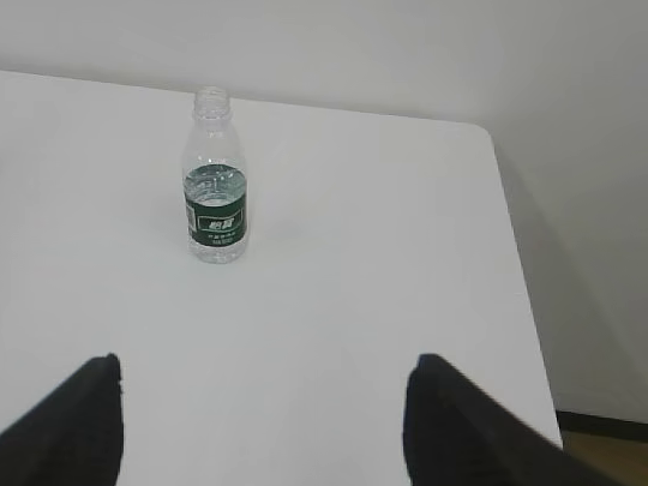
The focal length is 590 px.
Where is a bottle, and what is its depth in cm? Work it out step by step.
Location: (214, 162)
Edges: (184, 177), (244, 174)
Apparent size = √((244 − 184)² + (177 − 174)²) = 60 px
Real size ≈ 5.3 cm
Depth = focal length × real size ÷ apparent size = 590 × 5.3 ÷ 60 = 52.1 cm
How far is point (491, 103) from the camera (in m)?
0.753
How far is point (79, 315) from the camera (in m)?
0.532
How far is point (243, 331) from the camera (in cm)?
53.0
